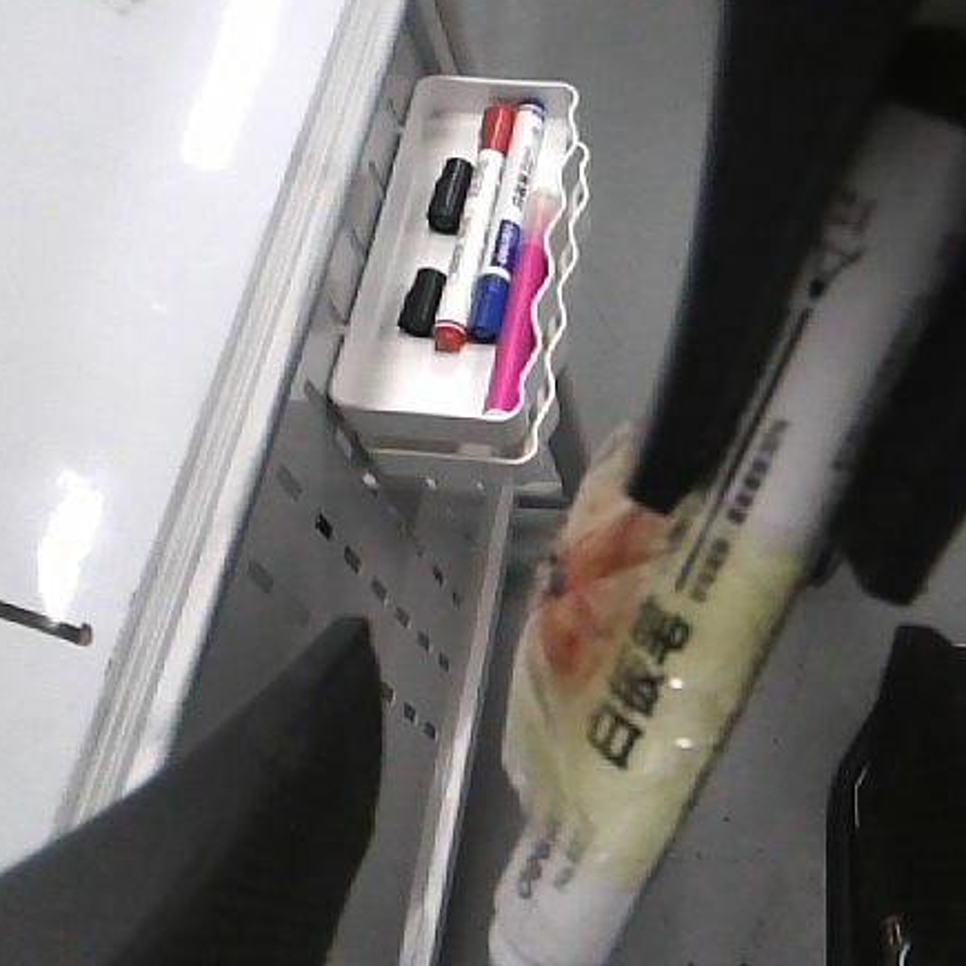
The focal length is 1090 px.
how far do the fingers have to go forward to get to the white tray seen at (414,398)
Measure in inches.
Approx. 14.3 inches.

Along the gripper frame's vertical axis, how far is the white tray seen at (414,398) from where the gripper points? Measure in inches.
4.1 inches down.

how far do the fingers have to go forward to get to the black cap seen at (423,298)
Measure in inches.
Approx. 15.8 inches.

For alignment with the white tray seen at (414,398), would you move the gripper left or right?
Left.

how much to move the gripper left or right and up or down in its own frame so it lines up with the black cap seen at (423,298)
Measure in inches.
3.6 inches left; 2.7 inches down.

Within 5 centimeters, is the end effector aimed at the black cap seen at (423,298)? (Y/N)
N.

